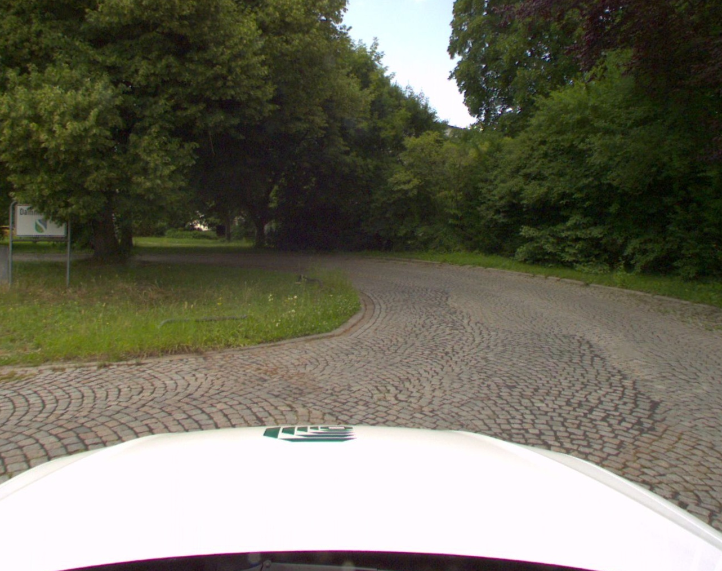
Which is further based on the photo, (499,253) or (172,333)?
(499,253)

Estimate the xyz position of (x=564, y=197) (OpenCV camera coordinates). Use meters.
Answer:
(5.59, -2.51, 15.89)

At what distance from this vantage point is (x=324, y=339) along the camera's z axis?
24.0 feet

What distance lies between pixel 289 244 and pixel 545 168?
1256 cm

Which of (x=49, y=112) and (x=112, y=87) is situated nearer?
(x=49, y=112)

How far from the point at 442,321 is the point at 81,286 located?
6.76 metres

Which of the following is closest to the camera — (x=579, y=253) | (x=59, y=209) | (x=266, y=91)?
(x=59, y=209)

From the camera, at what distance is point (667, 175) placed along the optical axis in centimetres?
1361

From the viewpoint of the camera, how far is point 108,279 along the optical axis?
10.8 metres

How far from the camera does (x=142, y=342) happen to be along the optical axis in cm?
645

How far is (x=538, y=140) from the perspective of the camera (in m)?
17.3

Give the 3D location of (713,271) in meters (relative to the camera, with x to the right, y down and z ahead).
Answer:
(7.76, -0.38, 13.27)

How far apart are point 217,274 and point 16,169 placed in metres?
4.79

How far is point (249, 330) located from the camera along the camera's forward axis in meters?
7.31

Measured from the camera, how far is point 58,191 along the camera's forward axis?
362 inches

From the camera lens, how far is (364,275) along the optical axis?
15.0m

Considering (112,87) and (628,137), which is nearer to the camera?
(112,87)

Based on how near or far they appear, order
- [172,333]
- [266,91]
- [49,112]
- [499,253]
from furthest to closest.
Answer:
[499,253] > [266,91] > [49,112] > [172,333]

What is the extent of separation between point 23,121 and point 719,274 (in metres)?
14.4

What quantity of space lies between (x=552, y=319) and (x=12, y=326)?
789 cm

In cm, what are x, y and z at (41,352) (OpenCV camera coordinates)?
(-356, 74, 583)

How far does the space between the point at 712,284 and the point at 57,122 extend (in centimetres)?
1313

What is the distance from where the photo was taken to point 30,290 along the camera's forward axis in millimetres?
9198
